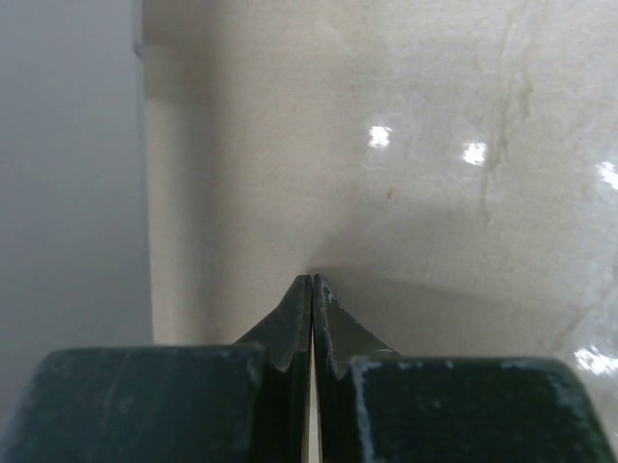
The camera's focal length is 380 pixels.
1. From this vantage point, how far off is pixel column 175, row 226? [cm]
Around 18.3 cm.
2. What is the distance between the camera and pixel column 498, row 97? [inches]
Around 4.4 in.
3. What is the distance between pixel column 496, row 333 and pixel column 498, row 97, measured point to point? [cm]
Around 7.5 cm.
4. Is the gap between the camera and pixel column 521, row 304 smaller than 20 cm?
Yes.
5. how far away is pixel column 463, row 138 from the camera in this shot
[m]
Around 0.118 m.
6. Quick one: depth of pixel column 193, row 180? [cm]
Around 17.2 cm.
